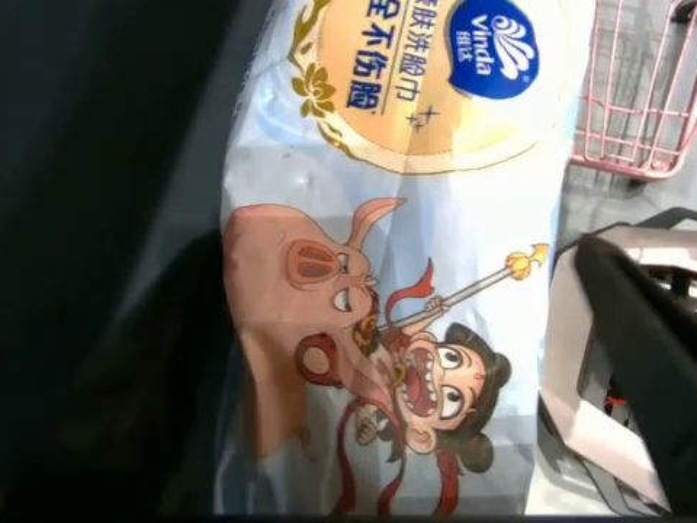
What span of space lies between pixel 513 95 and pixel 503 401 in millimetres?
57

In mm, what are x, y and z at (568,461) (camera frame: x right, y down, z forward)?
(473, 430, 1004)

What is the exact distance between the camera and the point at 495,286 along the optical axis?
84 mm

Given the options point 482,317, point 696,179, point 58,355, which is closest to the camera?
point 482,317

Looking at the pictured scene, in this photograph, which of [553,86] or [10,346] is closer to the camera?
[553,86]

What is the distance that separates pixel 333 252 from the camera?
0.282 ft

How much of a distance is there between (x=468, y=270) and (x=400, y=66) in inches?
1.66

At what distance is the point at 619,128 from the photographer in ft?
3.709

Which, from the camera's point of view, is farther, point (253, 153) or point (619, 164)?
point (619, 164)

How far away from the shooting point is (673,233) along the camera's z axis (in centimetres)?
87.0

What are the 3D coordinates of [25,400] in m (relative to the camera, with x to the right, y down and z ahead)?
(-0.131, 0.056, 0.198)

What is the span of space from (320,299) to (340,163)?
0.086 ft

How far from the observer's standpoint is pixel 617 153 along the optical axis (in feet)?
3.681

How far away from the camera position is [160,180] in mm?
215

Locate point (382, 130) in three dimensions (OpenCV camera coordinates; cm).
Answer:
(0.6, -2.5, 9.1)

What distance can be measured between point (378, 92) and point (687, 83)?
1.342m

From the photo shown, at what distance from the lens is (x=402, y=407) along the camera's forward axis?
0.273 ft

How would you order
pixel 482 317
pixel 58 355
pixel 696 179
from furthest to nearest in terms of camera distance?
pixel 696 179 → pixel 58 355 → pixel 482 317

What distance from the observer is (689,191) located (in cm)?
107.0

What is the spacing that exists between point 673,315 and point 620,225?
3.110 feet

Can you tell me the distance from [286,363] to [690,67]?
1.395 m

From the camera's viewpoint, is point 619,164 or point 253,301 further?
point 619,164

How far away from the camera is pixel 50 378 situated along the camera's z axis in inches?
7.85
